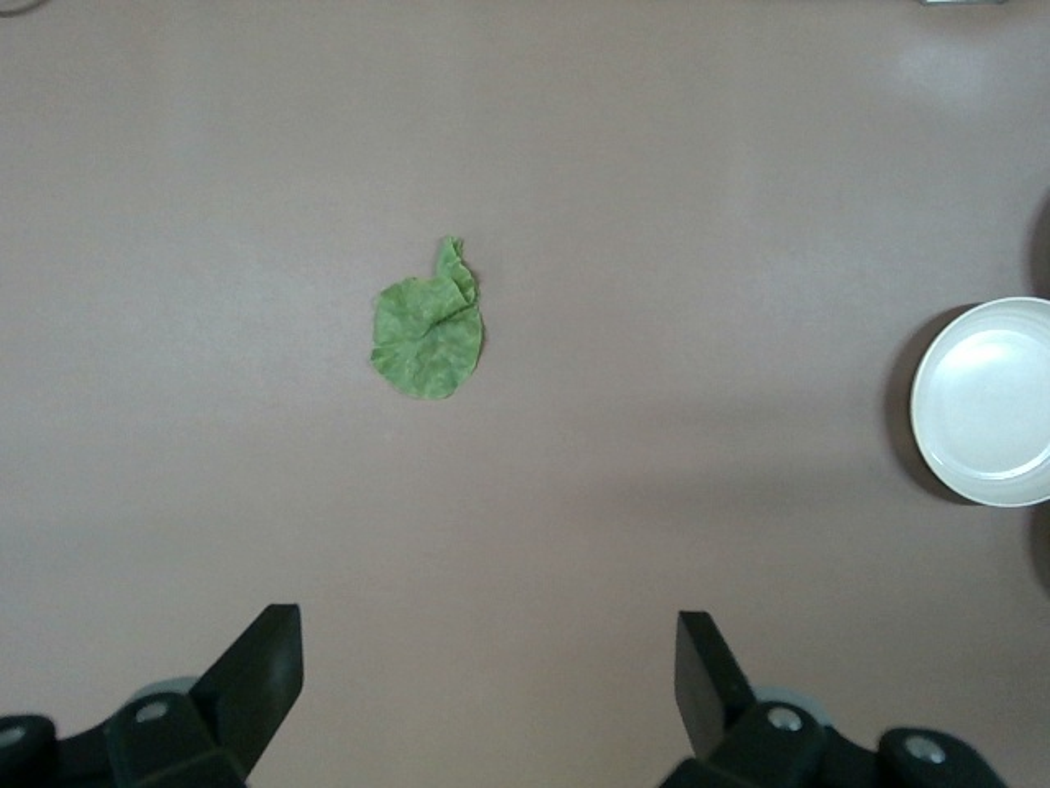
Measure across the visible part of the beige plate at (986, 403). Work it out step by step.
Real span ≈ 18.6 cm
Edges: (979, 306), (979, 503)
Span in the image = 503 - 306 = 197 px
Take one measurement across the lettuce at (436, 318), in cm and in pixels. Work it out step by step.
Real span ≈ 10.1 cm
Edges: (373, 318), (481, 318)
Span in the image = 481 - 373 = 108 px
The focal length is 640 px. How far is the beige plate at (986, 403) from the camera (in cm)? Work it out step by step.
Depth = focal length · real span / span in the image = 640 · 18.6 / 197 = 60.4 cm
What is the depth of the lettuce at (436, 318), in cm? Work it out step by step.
Depth = focal length · real span / span in the image = 640 · 10.1 / 108 = 59.9 cm
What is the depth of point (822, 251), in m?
0.603
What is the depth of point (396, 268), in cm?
59.6
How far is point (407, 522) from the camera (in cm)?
61.4
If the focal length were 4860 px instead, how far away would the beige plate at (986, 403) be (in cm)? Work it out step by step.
Depth = focal length · real span / span in the image = 4860 · 18.6 / 197 = 458.9 cm
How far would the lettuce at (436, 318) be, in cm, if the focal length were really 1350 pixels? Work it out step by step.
Depth = focal length · real span / span in the image = 1350 · 10.1 / 108 = 126.2 cm
